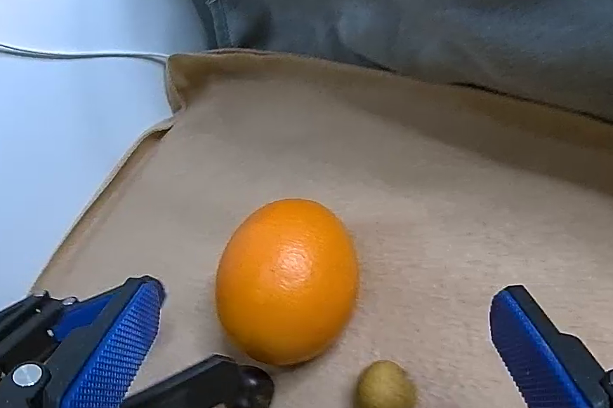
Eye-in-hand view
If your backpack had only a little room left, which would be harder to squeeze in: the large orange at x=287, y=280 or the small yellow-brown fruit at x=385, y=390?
the large orange

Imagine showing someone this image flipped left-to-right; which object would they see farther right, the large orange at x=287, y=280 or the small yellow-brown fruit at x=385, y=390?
the large orange

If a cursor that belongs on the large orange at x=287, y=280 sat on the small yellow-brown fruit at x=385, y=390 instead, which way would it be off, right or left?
right

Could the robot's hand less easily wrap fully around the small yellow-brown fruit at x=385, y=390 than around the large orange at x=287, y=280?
no

